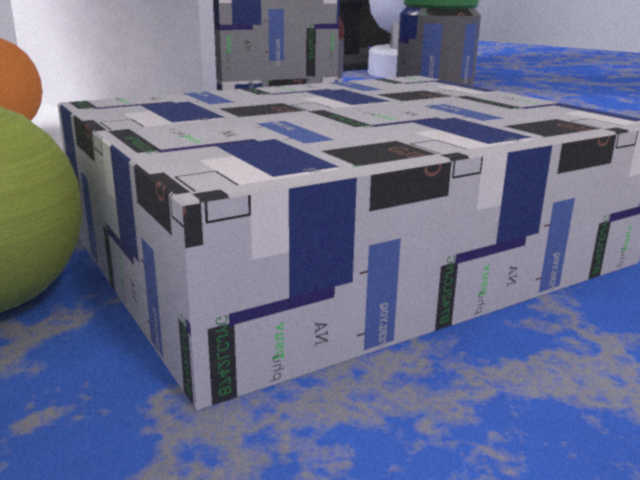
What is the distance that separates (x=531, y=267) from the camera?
0.756ft

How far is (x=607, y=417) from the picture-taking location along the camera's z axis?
17.3 centimetres

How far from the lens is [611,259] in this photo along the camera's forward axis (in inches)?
10.12

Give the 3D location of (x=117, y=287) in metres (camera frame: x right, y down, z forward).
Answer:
(-0.074, 0.017, 0.232)

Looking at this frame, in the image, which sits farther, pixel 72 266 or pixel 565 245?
pixel 72 266

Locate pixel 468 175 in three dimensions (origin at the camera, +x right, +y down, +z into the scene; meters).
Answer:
(0.046, -0.020, 0.197)

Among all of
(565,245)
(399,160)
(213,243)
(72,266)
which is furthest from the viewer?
(72,266)

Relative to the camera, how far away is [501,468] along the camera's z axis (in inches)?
6.07

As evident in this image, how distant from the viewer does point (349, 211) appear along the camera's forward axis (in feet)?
0.581

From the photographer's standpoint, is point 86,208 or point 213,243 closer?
point 213,243

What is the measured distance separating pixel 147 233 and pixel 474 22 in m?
0.362

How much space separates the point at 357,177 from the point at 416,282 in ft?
0.149

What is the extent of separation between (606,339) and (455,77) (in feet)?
0.992

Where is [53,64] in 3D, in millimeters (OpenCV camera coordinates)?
(-214, -141, 507)

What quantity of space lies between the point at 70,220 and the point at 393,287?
4.32 inches

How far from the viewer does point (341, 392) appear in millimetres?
182

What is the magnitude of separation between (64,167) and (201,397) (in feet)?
0.313

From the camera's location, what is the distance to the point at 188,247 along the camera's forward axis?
15.4cm

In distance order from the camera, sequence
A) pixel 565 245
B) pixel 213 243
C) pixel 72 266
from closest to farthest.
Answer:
pixel 213 243
pixel 565 245
pixel 72 266

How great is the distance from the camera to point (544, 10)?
2825 millimetres

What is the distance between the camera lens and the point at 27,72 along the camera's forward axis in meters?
0.406

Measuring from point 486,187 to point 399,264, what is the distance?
0.039m

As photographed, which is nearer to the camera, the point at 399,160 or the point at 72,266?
the point at 399,160
